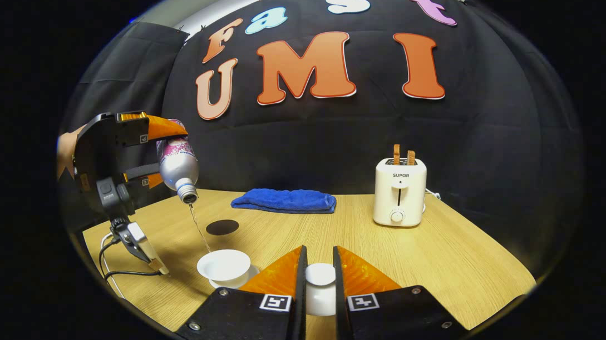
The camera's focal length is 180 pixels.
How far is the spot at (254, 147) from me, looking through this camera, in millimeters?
Roughly 688 mm.
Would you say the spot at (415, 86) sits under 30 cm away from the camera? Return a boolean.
false
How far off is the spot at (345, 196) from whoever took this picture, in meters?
Roughly 0.631 m.
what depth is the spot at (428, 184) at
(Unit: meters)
That's 0.504 m.
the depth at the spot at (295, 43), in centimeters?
51.9 cm or so.
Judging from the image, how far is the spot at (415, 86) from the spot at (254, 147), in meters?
It's about 0.635 m.
